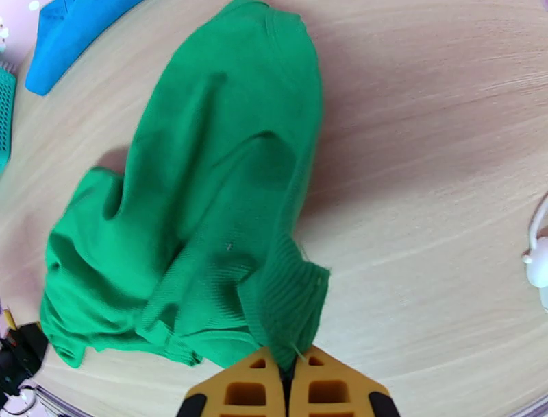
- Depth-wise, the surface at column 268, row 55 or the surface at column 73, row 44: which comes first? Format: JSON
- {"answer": "surface at column 268, row 55"}
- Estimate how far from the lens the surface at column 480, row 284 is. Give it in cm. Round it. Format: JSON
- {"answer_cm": 16}
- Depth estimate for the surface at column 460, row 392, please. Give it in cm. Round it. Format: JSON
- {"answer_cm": 16}
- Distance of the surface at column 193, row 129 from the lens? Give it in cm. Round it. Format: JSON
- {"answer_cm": 19}
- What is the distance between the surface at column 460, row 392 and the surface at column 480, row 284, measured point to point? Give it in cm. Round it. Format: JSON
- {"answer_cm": 10}
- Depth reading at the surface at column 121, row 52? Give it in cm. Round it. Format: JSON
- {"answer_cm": 22}
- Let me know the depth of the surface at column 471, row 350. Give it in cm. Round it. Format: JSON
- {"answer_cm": 16}
